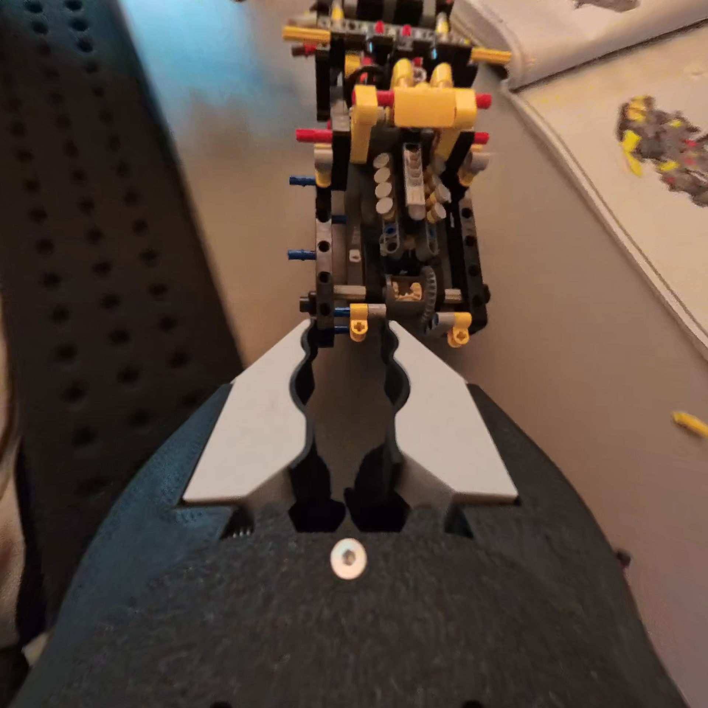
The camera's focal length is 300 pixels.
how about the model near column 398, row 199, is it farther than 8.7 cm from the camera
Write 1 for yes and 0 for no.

1

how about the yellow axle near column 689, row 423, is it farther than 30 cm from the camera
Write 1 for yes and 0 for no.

0

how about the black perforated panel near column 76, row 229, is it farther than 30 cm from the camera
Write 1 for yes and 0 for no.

0

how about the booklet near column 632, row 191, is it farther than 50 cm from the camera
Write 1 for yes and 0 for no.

0

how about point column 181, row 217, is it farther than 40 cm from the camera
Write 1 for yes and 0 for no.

0

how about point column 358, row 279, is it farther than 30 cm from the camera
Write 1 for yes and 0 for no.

0

